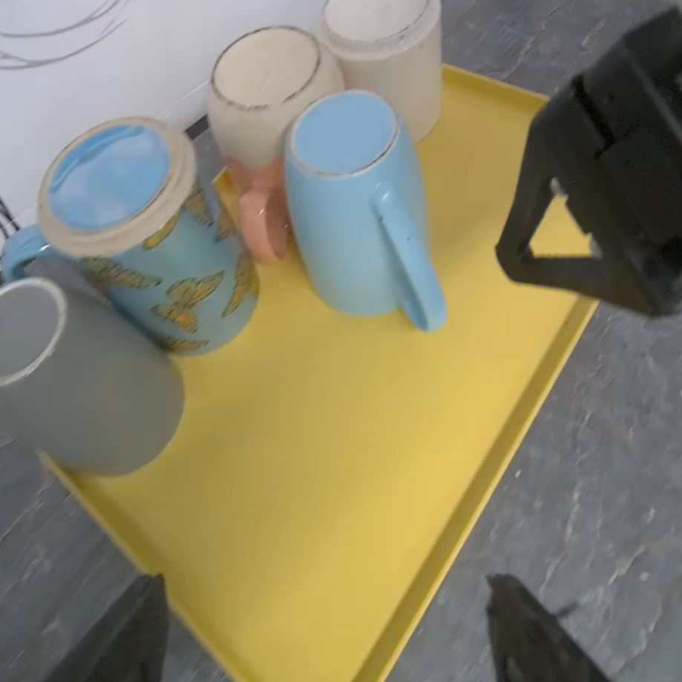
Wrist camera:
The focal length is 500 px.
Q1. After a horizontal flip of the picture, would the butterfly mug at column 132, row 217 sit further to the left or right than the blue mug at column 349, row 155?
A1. Right.

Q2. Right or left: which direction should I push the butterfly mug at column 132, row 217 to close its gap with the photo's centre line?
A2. Right.

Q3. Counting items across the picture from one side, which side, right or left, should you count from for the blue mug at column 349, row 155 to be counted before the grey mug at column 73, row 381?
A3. Right.

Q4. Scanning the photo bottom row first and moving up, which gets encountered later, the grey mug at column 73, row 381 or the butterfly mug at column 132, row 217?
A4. The butterfly mug.

